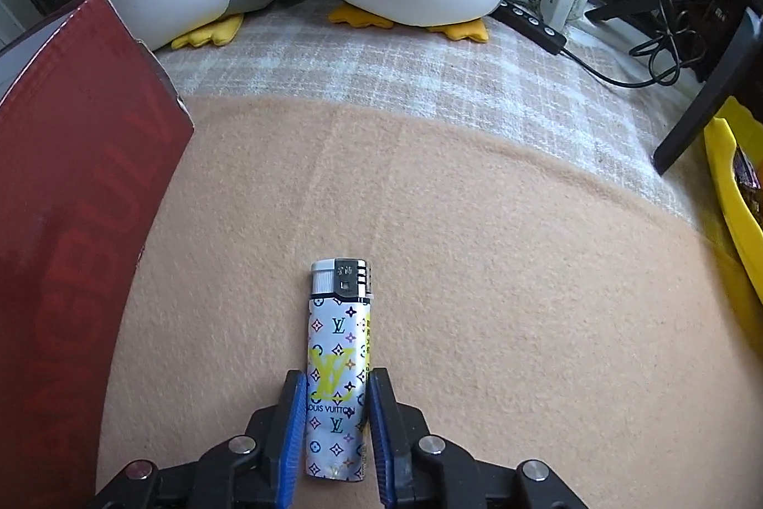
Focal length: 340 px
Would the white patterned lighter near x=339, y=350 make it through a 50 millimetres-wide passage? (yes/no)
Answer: yes
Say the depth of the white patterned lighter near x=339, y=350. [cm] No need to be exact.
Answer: 12 centimetres
